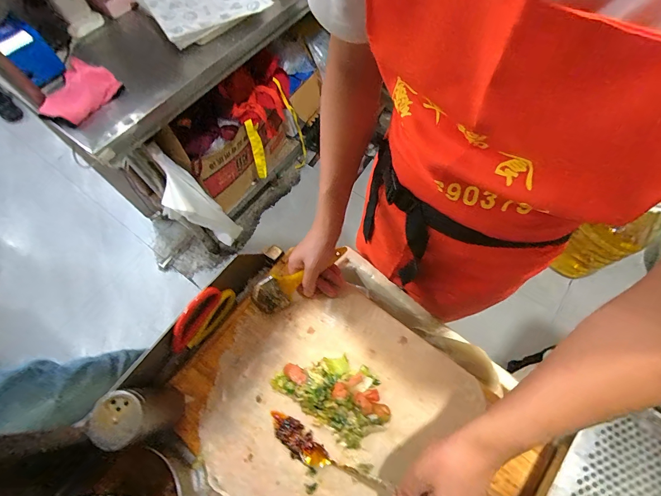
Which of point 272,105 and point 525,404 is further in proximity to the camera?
point 272,105

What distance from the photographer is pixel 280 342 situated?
0.520m

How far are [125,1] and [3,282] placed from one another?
1.132 meters

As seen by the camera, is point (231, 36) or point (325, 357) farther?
point (231, 36)

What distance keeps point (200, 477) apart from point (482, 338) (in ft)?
4.005

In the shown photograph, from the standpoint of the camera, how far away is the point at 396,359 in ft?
1.653

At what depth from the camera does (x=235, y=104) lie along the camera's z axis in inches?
45.76

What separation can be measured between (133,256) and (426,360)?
145.4 centimetres

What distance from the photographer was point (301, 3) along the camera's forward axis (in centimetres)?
99.7

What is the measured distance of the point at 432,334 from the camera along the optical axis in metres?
0.712

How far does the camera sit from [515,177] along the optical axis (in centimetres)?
28.8

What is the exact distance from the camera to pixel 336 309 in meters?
0.537

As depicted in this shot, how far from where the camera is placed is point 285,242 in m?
1.570

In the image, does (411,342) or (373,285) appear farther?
(373,285)

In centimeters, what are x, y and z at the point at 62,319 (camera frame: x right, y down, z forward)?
(-110.7, 29.4, 133.3)

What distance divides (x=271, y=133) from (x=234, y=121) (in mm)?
156

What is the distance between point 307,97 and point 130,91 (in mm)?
726

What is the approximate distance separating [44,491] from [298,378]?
12.42 inches

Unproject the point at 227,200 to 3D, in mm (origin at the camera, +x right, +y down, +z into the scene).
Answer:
(-407, -187, 1277)

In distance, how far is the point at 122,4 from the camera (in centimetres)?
86.7

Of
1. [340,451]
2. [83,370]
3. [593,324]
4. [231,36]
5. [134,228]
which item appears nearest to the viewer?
[593,324]

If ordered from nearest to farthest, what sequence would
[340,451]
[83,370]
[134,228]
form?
[340,451] < [83,370] < [134,228]

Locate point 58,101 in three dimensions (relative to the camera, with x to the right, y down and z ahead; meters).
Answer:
(-0.592, -0.319, 0.703)
